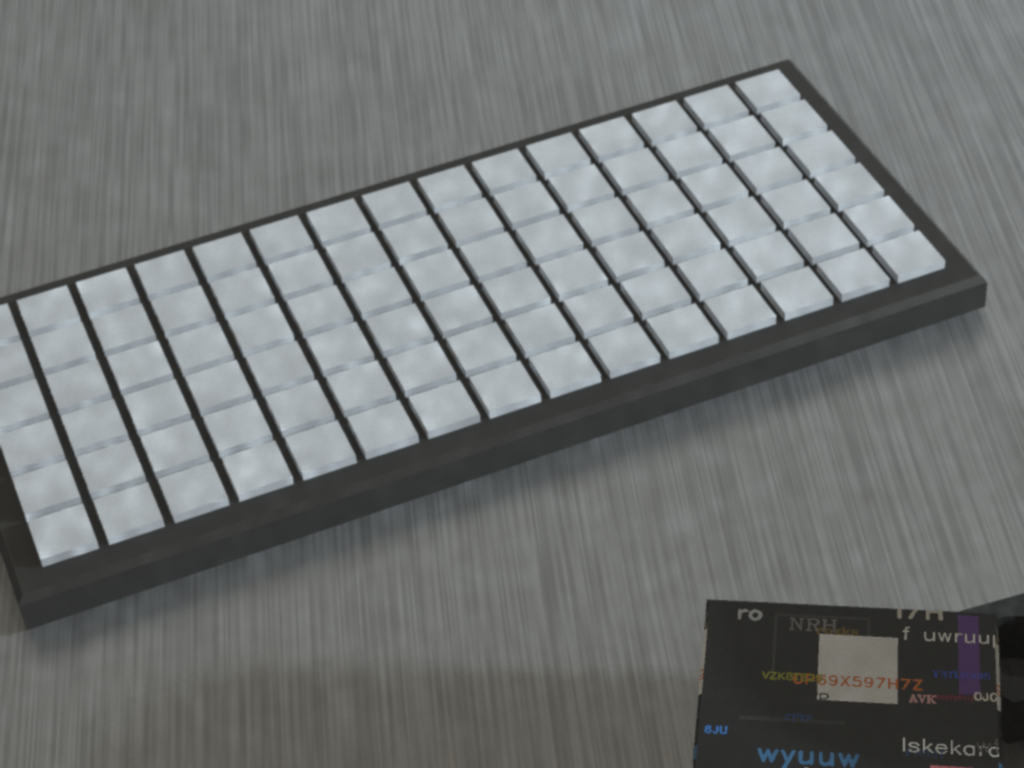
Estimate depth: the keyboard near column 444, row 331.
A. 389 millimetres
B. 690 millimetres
B. 690 millimetres
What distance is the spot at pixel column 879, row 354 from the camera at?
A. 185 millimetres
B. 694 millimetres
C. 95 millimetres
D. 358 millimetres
B. 694 millimetres
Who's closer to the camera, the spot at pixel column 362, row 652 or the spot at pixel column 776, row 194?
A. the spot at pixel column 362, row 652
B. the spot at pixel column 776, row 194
A. the spot at pixel column 362, row 652
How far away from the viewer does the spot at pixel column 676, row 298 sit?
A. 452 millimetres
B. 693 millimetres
B. 693 millimetres
